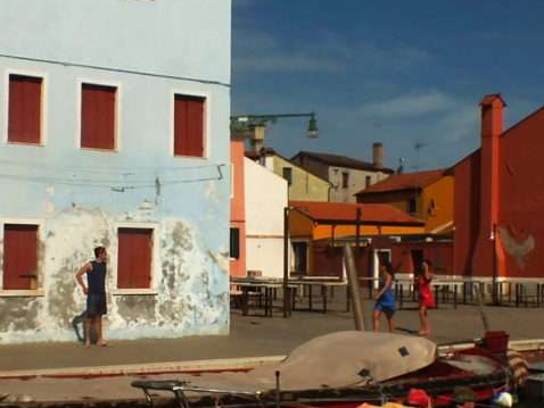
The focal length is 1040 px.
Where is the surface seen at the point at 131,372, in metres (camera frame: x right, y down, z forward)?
(-2.19, 2.62, 16.12)

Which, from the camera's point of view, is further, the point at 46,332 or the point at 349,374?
the point at 46,332

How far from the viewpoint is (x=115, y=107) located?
831 inches

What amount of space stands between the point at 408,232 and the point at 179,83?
35854 millimetres

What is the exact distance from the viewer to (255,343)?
20.4 m

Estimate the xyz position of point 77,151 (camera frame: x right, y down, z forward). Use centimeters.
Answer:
(-384, -104, 2046)

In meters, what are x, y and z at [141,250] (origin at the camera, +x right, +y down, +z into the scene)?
(-2.67, 0.95, 21.20)

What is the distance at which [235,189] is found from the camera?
1707 inches

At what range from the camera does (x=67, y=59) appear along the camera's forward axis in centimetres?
2042

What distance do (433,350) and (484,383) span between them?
1.93 metres

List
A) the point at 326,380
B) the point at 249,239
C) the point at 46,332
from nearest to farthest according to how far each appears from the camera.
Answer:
the point at 326,380 < the point at 46,332 < the point at 249,239

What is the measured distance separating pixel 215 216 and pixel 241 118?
4798 centimetres

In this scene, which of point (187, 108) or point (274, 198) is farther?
point (274, 198)

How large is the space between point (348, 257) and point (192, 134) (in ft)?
14.0

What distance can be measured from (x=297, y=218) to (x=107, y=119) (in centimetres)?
3288

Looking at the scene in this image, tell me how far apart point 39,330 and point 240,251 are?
24316 millimetres

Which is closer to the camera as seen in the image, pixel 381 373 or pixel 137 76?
pixel 381 373

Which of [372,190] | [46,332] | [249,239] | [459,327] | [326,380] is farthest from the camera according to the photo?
[372,190]

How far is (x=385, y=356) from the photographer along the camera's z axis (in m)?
14.4

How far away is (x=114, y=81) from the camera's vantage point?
2102 cm

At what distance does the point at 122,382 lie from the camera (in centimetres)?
1378

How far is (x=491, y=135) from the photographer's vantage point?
4566 centimetres

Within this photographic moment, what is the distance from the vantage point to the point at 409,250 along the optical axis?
49.9 meters
